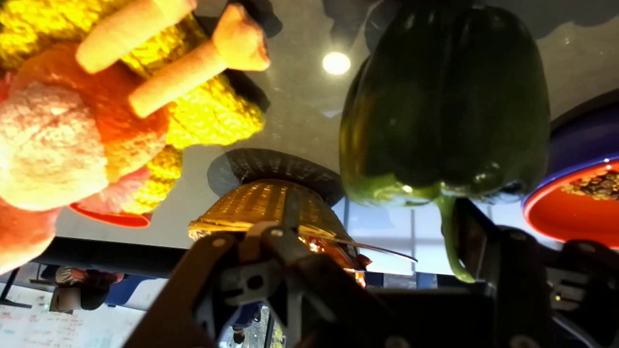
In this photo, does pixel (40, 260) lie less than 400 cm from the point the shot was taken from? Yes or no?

yes

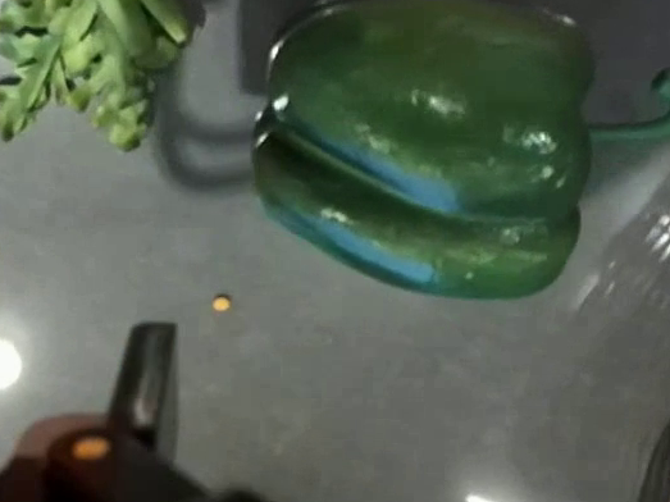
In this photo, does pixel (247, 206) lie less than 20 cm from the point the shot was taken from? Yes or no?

no

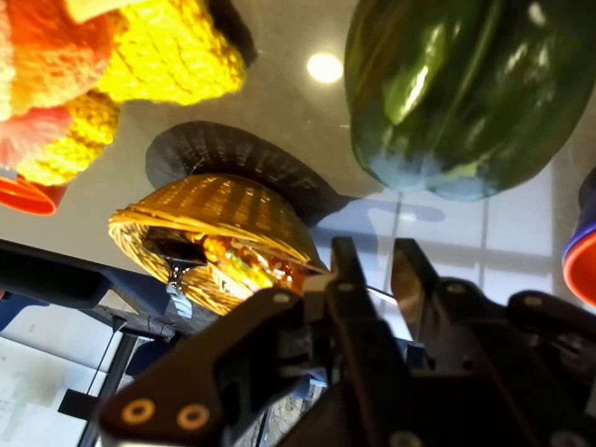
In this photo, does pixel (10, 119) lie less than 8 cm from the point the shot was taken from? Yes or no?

no

